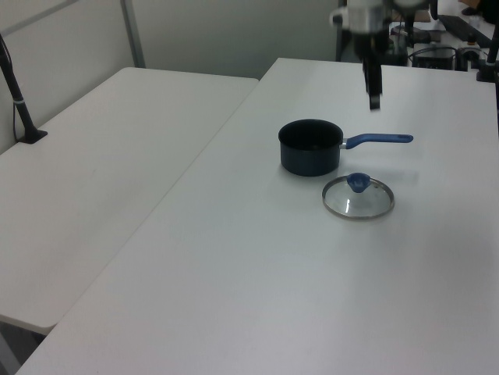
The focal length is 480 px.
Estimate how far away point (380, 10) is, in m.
0.924
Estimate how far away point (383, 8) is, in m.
0.924
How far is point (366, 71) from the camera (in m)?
1.015
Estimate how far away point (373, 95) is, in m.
0.995
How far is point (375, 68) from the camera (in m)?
0.970
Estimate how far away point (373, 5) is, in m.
0.917
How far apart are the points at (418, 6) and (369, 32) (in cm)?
15.1
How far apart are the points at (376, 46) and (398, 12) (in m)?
0.131
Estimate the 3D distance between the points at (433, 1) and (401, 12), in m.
0.053
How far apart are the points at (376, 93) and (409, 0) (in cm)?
22.1
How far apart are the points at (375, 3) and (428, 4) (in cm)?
12.6
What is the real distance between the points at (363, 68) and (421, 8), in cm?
20.9
